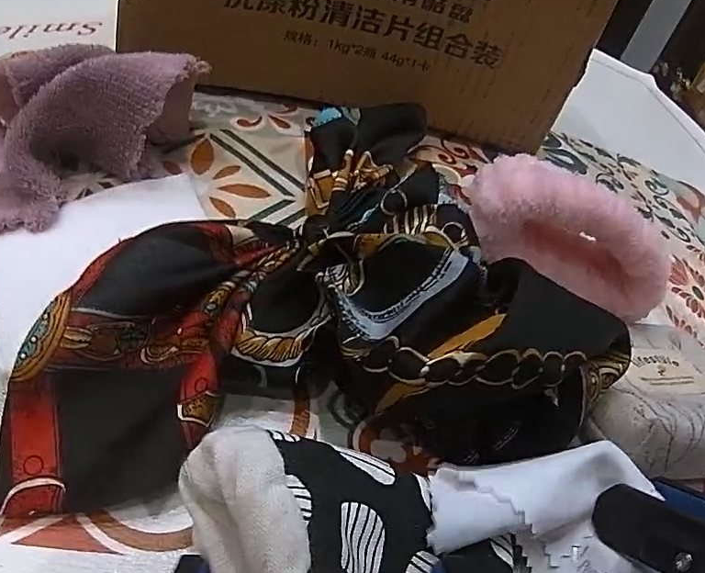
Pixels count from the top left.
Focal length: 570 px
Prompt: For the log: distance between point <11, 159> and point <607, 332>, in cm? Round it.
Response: 21 cm.

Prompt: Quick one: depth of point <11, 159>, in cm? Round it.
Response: 18 cm.

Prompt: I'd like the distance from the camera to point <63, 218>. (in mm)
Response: 188 mm.

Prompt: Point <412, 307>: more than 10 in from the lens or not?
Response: No.

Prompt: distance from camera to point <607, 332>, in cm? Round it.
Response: 15 cm.

